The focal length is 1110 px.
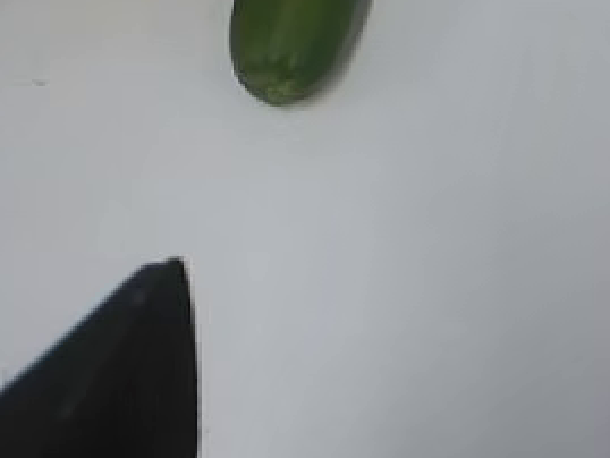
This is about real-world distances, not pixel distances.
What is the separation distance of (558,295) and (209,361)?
0.115m

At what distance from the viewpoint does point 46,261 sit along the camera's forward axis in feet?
1.289

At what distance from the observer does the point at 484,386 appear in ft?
1.169

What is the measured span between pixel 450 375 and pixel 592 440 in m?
0.049

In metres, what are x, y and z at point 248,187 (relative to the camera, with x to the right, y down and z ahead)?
(-0.020, -0.015, 0.397)

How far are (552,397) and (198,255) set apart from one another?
0.127 m

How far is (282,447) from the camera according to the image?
35.6 centimetres

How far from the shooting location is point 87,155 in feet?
1.345

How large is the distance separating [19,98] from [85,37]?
0.033 metres

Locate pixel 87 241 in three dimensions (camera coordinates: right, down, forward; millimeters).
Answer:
(-73, 3, 395)

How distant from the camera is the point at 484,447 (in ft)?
1.142

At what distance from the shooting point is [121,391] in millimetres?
97

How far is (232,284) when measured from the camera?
38.2 centimetres

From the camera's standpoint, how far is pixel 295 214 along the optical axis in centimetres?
39.1

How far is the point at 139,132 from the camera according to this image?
0.412 meters

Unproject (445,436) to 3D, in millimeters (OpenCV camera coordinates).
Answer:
(44, 64, 351)

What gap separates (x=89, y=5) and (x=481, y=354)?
205 mm

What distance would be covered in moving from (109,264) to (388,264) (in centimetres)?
9.3
